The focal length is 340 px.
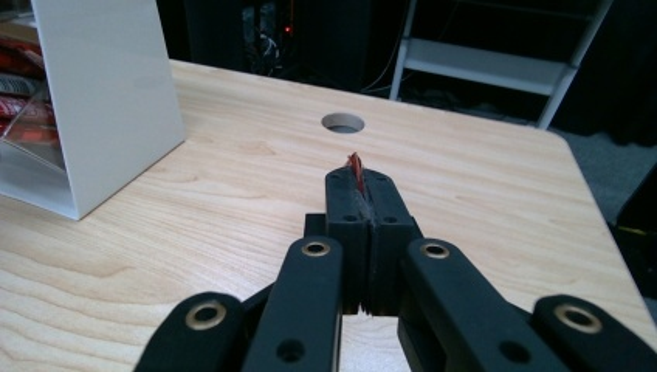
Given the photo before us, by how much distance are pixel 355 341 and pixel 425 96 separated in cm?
204.6

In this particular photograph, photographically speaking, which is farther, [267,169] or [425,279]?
[267,169]

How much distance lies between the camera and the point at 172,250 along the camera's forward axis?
0.756ft

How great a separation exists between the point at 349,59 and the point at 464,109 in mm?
790

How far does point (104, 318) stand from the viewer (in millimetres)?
190

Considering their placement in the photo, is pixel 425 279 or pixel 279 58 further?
pixel 279 58

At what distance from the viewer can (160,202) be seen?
267 millimetres

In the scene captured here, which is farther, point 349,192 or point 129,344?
point 129,344

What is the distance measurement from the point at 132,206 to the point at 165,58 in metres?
0.13

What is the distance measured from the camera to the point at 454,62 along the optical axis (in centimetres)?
165.0

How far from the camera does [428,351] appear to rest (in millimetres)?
69

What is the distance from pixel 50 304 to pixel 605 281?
35.7 centimetres

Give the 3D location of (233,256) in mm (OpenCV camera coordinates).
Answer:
(-65, 48, 230)

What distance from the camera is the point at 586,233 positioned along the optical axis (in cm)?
27.0

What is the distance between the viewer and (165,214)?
0.842 ft

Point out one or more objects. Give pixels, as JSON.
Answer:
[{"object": "sachet", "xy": [355, 168]}]

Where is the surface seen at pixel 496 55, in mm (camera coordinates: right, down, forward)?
(847, -656, 1680)

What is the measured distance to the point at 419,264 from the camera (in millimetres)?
69
